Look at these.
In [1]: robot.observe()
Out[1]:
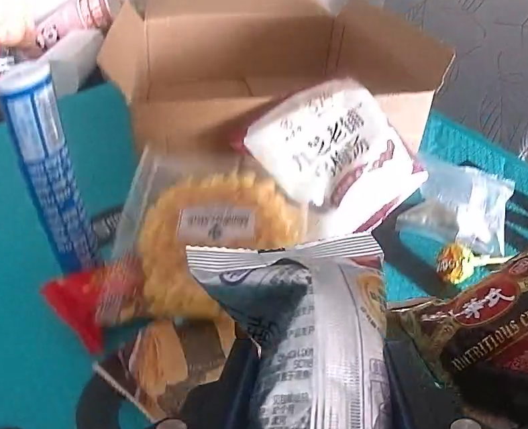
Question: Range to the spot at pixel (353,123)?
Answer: about 26.0 centimeters

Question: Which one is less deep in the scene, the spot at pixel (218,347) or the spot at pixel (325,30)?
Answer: the spot at pixel (218,347)

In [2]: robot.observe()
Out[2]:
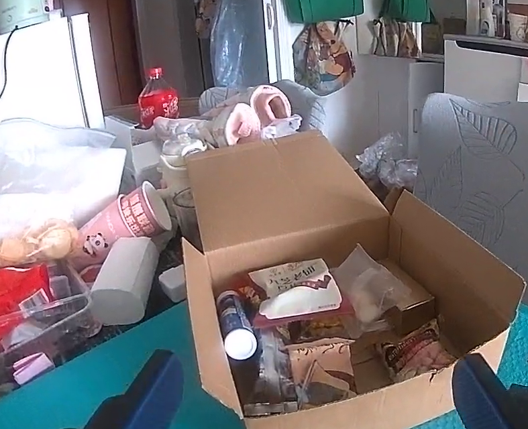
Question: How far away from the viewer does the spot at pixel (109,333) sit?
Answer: about 50.2 centimeters

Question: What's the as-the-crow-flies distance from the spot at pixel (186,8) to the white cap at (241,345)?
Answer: about 321.8 centimeters

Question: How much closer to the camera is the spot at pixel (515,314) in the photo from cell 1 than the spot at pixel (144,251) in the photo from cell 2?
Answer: 43.9 centimeters

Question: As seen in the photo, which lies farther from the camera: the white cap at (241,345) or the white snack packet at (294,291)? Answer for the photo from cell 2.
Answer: the white snack packet

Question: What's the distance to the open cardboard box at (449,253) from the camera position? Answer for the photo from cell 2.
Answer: about 38.9 centimeters

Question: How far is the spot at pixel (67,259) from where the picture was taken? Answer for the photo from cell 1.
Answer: about 22.1 centimeters

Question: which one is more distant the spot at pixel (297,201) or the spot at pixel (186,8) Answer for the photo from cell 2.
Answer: the spot at pixel (186,8)

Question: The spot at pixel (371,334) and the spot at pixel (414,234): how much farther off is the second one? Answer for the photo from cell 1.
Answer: about 19.8 centimeters

